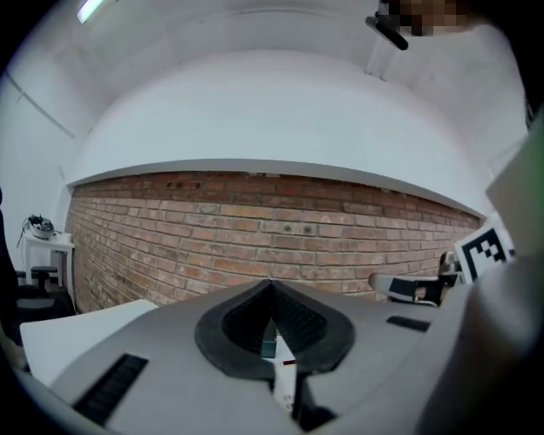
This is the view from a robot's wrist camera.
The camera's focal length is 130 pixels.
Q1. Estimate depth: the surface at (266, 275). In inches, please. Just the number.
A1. 20.0

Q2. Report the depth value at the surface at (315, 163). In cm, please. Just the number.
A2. 46.3

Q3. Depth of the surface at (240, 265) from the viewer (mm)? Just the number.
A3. 519

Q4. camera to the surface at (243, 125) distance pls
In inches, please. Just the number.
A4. 20.2

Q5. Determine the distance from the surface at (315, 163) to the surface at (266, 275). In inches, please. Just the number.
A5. 19.0

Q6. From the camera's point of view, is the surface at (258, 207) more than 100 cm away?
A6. no

